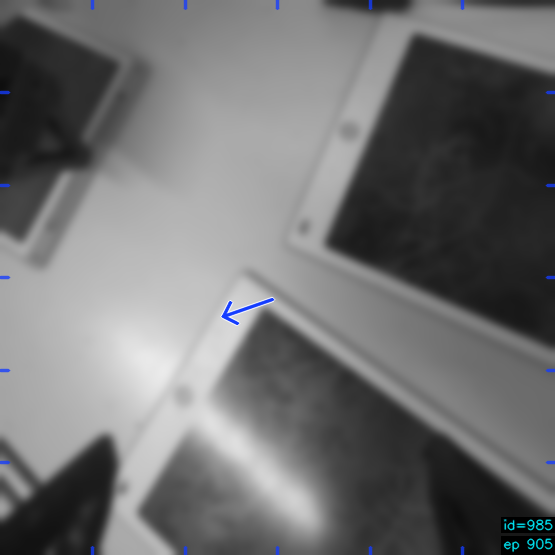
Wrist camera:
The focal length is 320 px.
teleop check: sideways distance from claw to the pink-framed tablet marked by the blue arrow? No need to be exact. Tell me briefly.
I'd say 30 mm left.
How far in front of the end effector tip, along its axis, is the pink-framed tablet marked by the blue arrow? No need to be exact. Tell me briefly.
133 mm along the approach axis.
